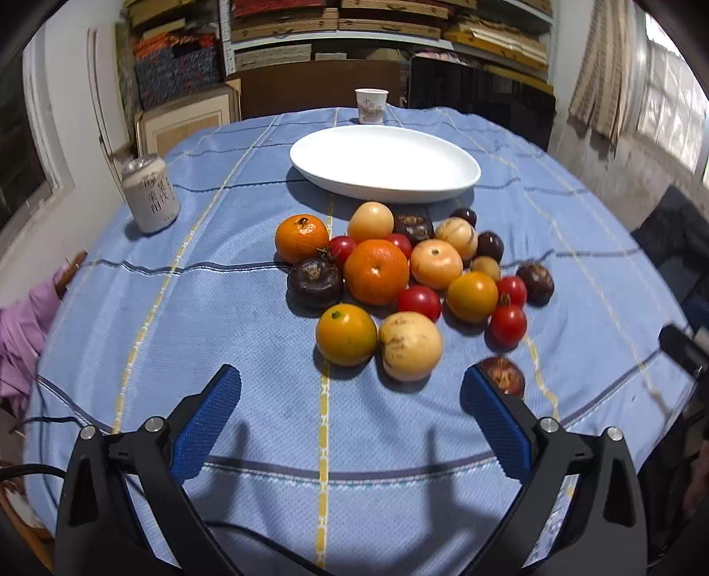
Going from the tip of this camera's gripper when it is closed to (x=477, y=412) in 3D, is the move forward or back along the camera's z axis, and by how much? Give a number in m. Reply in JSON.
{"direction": "back", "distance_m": 0.040}

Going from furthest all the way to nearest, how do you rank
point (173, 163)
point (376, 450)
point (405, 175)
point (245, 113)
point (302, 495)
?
point (245, 113)
point (173, 163)
point (405, 175)
point (376, 450)
point (302, 495)

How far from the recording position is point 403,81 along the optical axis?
1.10 m

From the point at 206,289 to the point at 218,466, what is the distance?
5.76 inches

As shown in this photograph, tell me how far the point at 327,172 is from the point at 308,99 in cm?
114.1

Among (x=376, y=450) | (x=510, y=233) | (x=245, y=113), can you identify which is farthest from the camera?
(x=245, y=113)

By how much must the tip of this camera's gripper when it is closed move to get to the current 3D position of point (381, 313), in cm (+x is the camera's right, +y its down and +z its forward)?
(2.3, -1.9, 6.8)

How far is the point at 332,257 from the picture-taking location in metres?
0.21

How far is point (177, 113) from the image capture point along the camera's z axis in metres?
0.98

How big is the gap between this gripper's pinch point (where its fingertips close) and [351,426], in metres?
0.04

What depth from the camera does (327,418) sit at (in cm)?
14.8

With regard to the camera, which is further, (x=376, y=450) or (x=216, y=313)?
(x=216, y=313)

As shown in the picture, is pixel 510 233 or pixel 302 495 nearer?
pixel 302 495

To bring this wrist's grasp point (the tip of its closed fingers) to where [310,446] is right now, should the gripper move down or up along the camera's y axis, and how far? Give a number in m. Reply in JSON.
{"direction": "down", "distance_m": 0.052}

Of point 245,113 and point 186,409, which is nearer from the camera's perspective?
point 186,409

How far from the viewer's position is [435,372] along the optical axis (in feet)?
0.55

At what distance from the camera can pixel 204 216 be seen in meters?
0.29

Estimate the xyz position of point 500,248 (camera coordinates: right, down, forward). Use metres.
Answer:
(0.139, -0.041, 0.223)

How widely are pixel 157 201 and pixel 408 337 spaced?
1.014ft

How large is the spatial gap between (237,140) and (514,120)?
5.078 feet

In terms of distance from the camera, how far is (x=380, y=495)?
0.12 meters

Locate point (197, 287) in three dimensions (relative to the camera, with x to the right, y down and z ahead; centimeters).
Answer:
(-13.5, -0.4, 21.4)

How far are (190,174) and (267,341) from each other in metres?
0.36

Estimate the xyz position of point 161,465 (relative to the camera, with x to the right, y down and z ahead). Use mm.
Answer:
(-49, 45, 47)

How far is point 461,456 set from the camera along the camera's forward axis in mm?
127

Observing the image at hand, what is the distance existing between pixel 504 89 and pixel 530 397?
1.82 metres

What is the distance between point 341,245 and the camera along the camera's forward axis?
211 millimetres
